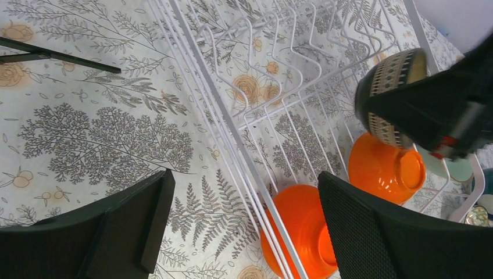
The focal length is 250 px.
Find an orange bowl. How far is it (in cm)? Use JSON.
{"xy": [387, 170], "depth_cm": 32.0}
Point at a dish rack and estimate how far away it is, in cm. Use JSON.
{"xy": [296, 115], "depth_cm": 35.6}
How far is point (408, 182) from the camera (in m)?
0.32
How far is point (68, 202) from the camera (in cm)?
22.9
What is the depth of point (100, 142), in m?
0.25
